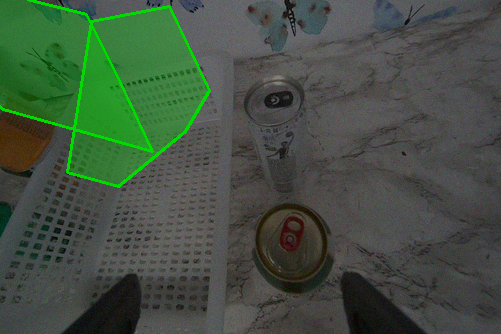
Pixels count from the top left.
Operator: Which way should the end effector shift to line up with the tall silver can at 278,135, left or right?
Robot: Should be right.
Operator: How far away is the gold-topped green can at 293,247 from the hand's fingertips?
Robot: About 3 inches.
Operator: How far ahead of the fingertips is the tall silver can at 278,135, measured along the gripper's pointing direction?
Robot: Estimated 5 inches.
